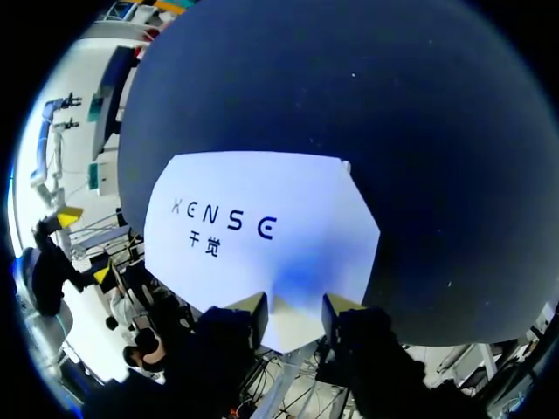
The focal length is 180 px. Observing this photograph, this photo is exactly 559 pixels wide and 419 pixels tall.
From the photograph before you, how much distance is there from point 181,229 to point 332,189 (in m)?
0.135

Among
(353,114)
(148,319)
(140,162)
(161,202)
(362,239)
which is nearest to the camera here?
(362,239)

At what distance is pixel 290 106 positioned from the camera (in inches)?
6.08

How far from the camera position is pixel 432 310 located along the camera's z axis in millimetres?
143

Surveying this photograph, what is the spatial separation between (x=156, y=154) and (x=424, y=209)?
416 mm

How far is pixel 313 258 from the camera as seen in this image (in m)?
0.111

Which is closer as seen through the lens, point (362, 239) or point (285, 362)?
point (362, 239)

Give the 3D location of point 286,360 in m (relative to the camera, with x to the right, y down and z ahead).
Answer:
(-0.036, 0.782, 0.843)

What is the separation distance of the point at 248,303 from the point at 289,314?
35 millimetres

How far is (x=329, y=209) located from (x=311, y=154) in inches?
2.89

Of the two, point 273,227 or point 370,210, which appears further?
point 370,210

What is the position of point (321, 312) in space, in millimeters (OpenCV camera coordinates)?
(18, 55, 104)

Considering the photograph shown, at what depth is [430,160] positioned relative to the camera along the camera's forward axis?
0.118m

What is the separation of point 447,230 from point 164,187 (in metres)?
0.295

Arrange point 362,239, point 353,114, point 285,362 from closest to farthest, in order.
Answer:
point 362,239
point 353,114
point 285,362

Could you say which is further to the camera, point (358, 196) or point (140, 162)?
point (140, 162)

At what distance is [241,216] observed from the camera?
12.7 centimetres

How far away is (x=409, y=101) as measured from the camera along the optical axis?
0.111m

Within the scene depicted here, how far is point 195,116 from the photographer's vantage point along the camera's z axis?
0.204 metres

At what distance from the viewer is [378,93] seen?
4.73 inches

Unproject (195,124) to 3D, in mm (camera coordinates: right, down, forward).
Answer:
(-139, -143, 206)

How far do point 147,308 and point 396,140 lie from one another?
92.70 inches

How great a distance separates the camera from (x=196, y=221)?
14.1 cm
